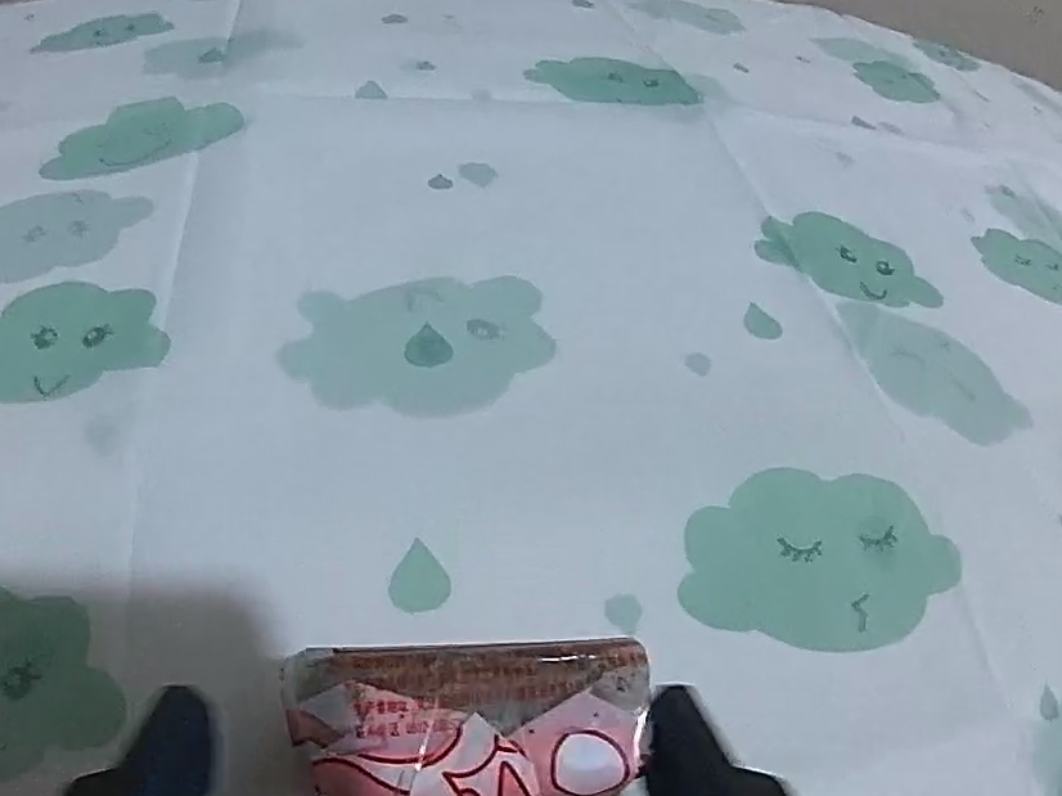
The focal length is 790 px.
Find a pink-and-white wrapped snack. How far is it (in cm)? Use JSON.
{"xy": [468, 734], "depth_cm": 10.3}
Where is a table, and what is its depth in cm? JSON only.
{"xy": [565, 162], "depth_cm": 23.8}
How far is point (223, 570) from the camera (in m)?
0.15
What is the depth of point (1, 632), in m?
0.14
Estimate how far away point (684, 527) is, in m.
0.16
